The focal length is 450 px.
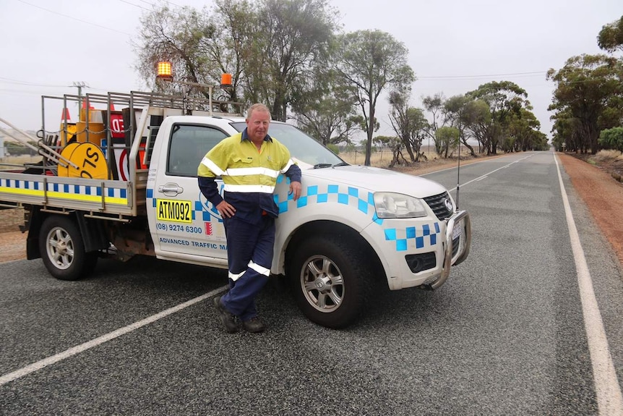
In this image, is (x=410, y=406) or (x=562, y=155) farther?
(x=562, y=155)

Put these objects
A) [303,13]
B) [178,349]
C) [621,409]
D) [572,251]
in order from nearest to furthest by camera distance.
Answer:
[621,409] → [178,349] → [572,251] → [303,13]

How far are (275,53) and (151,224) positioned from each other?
20333mm

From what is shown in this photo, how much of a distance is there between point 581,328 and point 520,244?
3.50 metres

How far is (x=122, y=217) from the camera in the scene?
4859 mm

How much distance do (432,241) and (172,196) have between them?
8.26ft

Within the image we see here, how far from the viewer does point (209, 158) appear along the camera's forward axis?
3723 millimetres

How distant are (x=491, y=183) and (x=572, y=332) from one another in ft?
50.4

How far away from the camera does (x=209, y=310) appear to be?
4.38 metres

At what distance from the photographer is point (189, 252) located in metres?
4.47

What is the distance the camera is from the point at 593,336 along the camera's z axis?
151 inches

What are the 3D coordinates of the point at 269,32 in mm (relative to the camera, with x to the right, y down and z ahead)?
(-2147, -8880, 22734)

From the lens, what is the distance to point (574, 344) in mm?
3682

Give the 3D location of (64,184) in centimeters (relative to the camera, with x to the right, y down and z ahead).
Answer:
(-281, -26, 509)

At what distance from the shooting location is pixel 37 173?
6.23m

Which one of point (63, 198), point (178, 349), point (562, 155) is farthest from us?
point (562, 155)

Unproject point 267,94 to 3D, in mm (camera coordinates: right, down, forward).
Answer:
(-2179, -5654, 22312)

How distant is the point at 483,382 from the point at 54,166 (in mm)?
5458

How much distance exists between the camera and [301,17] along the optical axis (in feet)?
75.5

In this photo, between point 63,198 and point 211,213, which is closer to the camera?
point 211,213

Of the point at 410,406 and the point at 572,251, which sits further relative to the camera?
the point at 572,251

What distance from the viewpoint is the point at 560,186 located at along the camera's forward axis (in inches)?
709

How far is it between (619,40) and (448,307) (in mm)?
35271
